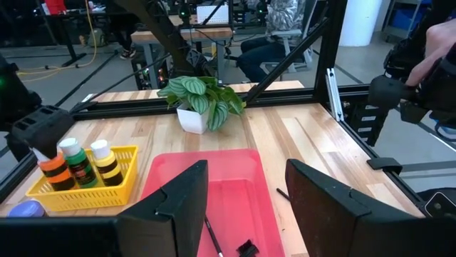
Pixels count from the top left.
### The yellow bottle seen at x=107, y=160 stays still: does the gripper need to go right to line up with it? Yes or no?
No

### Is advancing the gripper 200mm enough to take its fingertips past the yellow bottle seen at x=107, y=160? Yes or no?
No

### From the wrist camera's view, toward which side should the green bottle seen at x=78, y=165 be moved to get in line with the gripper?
Right

